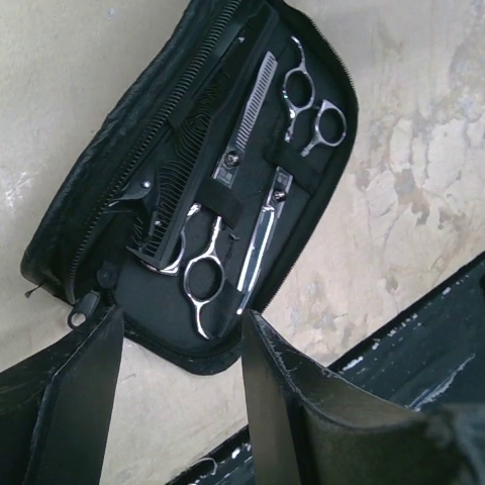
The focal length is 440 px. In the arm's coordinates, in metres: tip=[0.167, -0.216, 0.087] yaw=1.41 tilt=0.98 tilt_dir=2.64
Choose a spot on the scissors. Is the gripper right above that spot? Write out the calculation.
Scissors: at (281, 182)
Going straight down, the gripper lands at: (115, 302)
Error right in the picture ≈ 0.093 m
Error up in the picture ≈ 0.068 m
Picture right, in the arm's axes = (cos(yaw), sin(yaw)) = (cos(1.41), sin(1.41)) = (0.160, 0.987)
Picture up, in the arm's axes = (-sin(yaw), cos(yaw)) = (-0.987, 0.160)
Move = error right * picture right + error up * picture up = 0.093 * (0.160, 0.987) + 0.068 * (-0.987, 0.160) = (-0.052, 0.103) m
Goal = tip + move = (0.167, -0.216) + (-0.052, 0.103) = (0.115, -0.113) m
Length of the move = sqrt((-0.052)^2 + 0.103^2) = 0.115 m
Lined up (within 0.02 m)? 0.115 >= 0.02, so no
